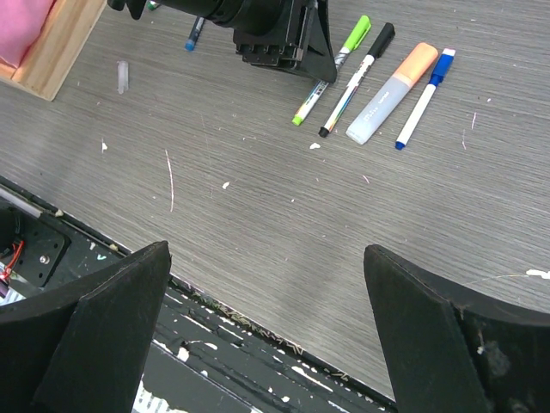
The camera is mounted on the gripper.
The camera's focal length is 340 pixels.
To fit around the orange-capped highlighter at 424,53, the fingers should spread 0.9 inches.
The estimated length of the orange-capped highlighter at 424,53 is 4.6 inches.
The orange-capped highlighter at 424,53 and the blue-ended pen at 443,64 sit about 0.8 inches from each other.
